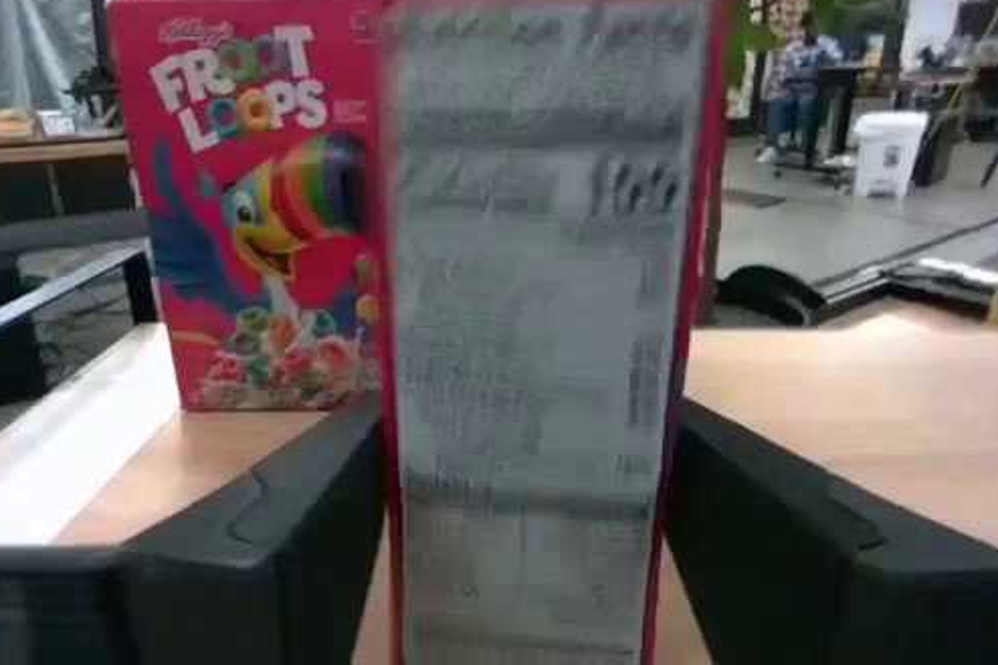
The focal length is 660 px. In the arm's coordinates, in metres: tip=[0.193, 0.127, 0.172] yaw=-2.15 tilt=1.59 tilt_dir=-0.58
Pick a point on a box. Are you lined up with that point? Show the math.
Box: pixel (526, 542)
Spot straight below the gripper: (523, 631)
Offset right in the picture ≈ -0.002 m
Offset up in the picture ≈ -0.023 m (measured parallel to the ground, though from here the point appears above the landing spot)
Picture right, in the arm's axes = (cos(yaw), sin(yaw)) = (cos(-2.15), sin(-2.15)) = (-0.547, -0.837)
Picture up, in the arm's axes = (-sin(yaw), cos(yaw)) = (0.837, -0.547)
Move = offset right · picture right + offset up · picture up = -0.002 · (-0.547, -0.837) + (-0.023) · (0.837, -0.547) = (-0.018, 0.014) m
Target = tip + move = (0.193, 0.127) + (-0.018, 0.014) = (0.175, 0.141) m
Length of the move = √((-0.018)² + 0.014²) = 0.023 m
Lined up (within 0.02 m)? 0.023 ≥ 0.02, so no
